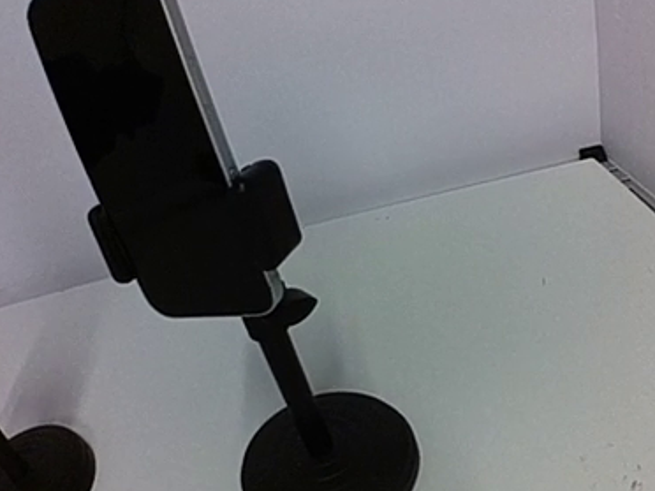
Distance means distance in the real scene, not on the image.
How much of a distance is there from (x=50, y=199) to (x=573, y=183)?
1.887ft

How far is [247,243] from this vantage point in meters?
0.220

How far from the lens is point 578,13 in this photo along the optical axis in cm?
58.8

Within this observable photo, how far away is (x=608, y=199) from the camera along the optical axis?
0.546 m

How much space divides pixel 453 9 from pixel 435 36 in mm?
33

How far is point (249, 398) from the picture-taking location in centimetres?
43.9

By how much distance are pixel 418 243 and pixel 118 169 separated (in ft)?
1.240

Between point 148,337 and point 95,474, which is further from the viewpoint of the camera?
point 148,337

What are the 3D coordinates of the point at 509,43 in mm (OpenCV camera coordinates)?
(190, -218, 602)

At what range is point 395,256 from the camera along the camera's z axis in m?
0.554

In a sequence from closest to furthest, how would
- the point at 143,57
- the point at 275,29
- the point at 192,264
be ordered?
the point at 143,57
the point at 192,264
the point at 275,29

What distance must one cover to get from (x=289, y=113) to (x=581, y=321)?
14.39 inches

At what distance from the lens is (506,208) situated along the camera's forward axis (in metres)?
0.580

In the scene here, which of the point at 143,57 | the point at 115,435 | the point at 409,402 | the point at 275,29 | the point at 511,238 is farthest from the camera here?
the point at 275,29

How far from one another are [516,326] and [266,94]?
0.349 m

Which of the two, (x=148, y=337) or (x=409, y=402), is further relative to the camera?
(x=148, y=337)

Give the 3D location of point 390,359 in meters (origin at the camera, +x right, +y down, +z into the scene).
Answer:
(0.045, 0.084, 0.435)

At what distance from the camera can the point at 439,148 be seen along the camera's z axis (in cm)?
65.7

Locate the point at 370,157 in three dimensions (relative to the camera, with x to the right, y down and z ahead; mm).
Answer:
(46, -96, 656)

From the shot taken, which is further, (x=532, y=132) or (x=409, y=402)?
(x=532, y=132)

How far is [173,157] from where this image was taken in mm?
213

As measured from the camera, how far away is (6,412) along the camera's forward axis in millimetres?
493

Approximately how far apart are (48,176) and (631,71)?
636mm
